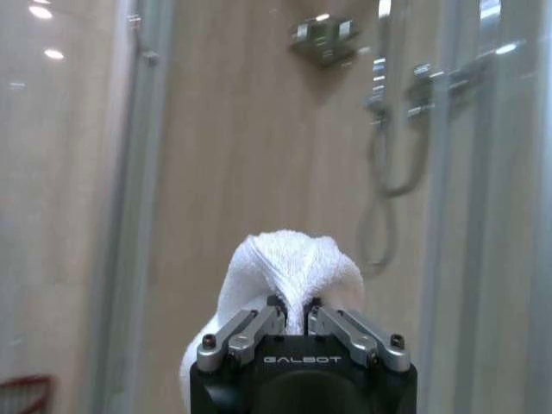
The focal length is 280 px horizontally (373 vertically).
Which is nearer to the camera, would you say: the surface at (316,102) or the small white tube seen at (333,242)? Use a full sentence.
I don't see a small white tube.
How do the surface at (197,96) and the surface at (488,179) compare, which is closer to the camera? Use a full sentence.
Looking at the surface at (197,96) and the surface at (488,179), the camera sits closer to the surface at (488,179).
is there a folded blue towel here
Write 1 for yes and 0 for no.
0
